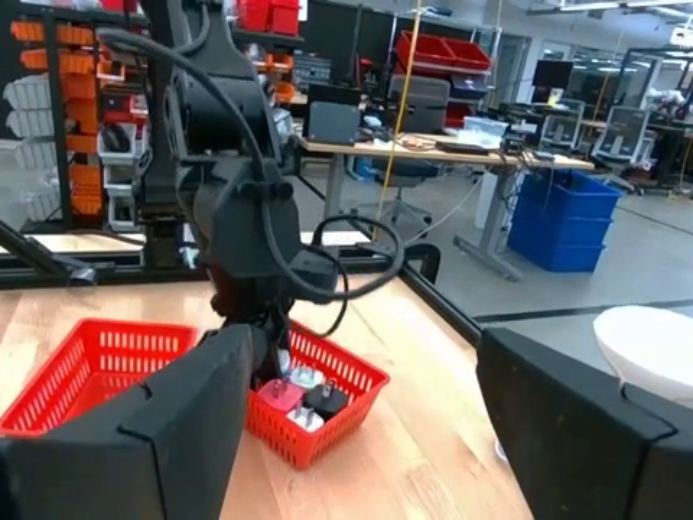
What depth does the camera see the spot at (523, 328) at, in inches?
95.3 inches
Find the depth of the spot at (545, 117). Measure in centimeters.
480.3 centimeters
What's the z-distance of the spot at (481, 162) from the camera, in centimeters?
253.6 centimeters
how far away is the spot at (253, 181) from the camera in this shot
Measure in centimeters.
29.9 centimeters
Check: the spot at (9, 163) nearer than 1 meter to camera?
no
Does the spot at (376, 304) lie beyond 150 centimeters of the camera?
no
